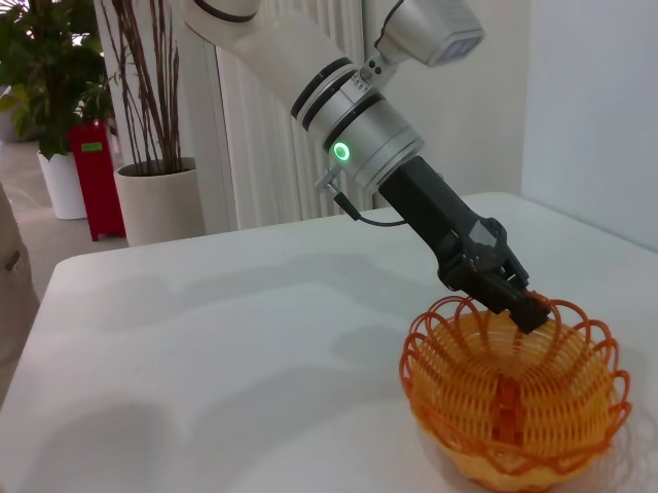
estimated depth of the spot at pixel 227,475 (inches): 13.9
the spot at pixel 314,440 camera range (inches): 14.8
which farther the spot at pixel 104,352 or the spot at pixel 470,160: spot at pixel 470,160
far object the spot at pixel 132,477 vs the spot at pixel 222,399: spot at pixel 222,399
